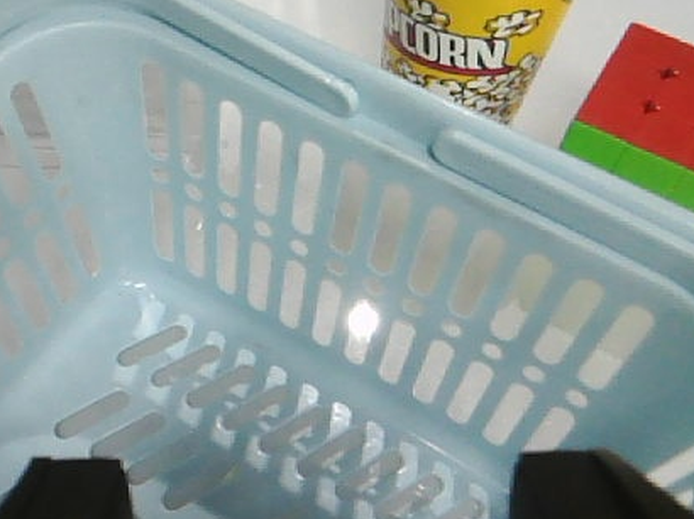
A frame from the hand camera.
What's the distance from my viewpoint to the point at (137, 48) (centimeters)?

Around 32.6 centimeters.

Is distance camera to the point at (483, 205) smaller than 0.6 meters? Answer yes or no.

Yes

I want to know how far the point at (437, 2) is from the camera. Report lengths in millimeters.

Close to 428 millimeters.

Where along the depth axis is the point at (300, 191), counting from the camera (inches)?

Approximately 13.4 inches.

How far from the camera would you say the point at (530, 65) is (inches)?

I'd say 18.5 inches.

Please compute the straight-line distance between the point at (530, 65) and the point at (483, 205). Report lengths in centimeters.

It's about 20.5 centimeters.

